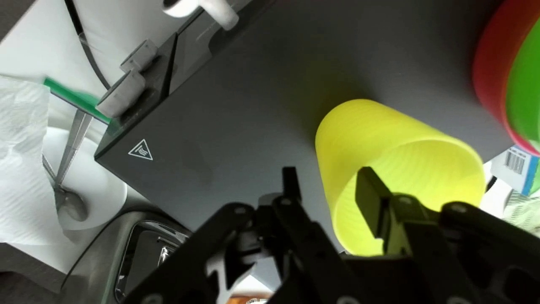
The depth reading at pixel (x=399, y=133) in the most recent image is 6 inches.
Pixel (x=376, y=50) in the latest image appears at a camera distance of 8 inches.
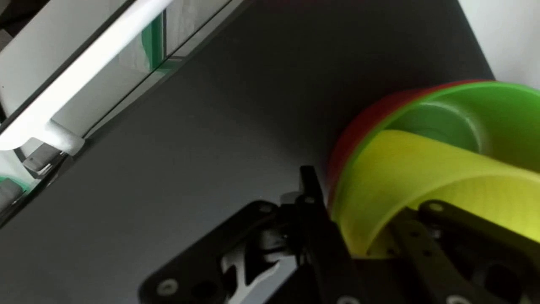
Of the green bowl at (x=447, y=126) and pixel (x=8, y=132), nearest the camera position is pixel (x=8, y=132).
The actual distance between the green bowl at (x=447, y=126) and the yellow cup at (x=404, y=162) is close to 3 inches.
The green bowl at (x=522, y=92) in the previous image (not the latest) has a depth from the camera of 6 inches.
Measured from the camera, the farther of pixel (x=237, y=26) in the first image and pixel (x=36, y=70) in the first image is pixel (x=36, y=70) in the first image.
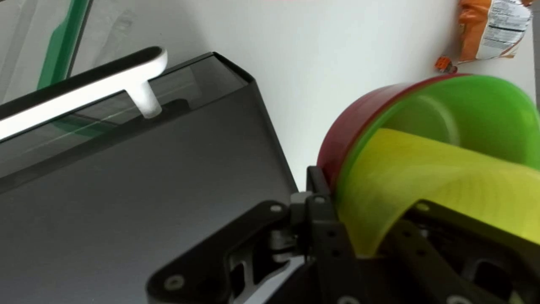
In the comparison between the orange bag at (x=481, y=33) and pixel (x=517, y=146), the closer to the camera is pixel (x=517, y=146).
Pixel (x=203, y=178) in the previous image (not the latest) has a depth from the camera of 7 inches.
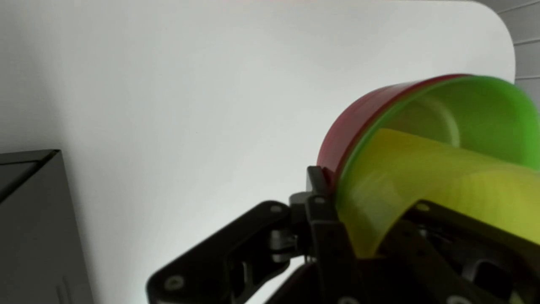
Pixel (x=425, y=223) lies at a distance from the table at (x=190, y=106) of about 9 inches.
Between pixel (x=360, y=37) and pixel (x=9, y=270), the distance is 13 inches.
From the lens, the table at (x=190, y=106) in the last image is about 11 inches away.
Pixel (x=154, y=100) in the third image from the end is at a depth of 7 inches.
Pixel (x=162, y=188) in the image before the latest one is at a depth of 8 inches.
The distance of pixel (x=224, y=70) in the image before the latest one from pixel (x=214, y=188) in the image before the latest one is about 4 inches.
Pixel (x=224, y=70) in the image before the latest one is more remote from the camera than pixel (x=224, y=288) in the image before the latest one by 6 inches.
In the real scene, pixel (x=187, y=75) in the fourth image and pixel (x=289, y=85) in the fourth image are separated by 4 inches, point to point.
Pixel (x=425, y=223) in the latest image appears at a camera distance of 4 inches.
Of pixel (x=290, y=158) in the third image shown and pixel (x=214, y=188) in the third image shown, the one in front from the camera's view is pixel (x=214, y=188) in the third image shown.
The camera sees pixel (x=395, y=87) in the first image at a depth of 8 inches.
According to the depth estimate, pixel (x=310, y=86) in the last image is 12 inches from the camera.
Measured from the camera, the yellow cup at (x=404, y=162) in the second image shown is 5 inches away.
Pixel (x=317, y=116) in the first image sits 8 inches from the camera.
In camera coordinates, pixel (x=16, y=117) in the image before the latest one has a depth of 6 inches.
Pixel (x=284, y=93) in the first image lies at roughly 8 inches from the camera.
